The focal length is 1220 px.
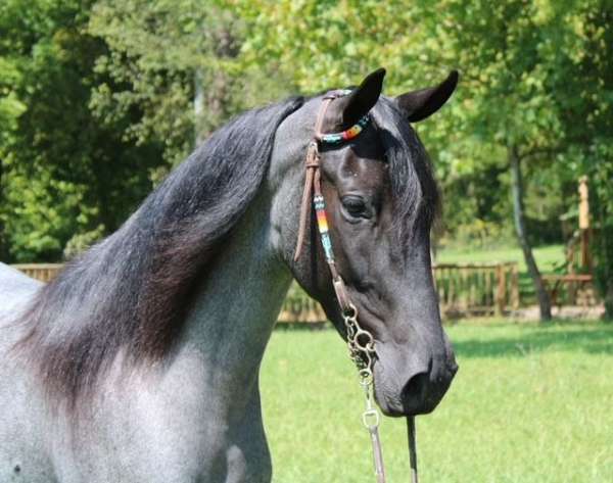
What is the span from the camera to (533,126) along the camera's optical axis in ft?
58.7

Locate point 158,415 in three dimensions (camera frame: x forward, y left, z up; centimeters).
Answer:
(346, 42, -49)

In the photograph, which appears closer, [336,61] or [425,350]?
[425,350]

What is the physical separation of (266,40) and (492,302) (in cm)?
1008

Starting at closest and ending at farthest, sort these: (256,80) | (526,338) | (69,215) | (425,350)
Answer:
(425,350)
(526,338)
(256,80)
(69,215)

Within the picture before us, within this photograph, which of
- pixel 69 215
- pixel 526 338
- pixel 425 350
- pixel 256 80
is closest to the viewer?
pixel 425 350

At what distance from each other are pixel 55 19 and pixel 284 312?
1085 centimetres

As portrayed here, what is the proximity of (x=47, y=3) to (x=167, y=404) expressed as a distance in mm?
26457

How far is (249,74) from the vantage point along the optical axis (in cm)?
2930

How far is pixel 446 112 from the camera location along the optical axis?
19.0 metres

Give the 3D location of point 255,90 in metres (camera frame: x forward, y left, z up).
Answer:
(28.84, 1.20, 3.59)

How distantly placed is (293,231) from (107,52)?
3111cm

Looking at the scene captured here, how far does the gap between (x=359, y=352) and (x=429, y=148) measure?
1844 cm

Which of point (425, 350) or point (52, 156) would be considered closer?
point (425, 350)

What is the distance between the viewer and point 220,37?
29.5 meters

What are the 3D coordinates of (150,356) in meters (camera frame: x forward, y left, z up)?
(3.56, 0.46, -0.34)

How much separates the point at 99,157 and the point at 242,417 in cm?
3139

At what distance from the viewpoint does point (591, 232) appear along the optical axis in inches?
1028

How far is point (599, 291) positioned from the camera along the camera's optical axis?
25.7 metres

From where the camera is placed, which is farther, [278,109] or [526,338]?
[526,338]

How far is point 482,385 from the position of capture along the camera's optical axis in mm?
13047

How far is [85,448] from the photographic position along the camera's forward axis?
11.6 ft

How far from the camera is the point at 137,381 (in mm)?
3543
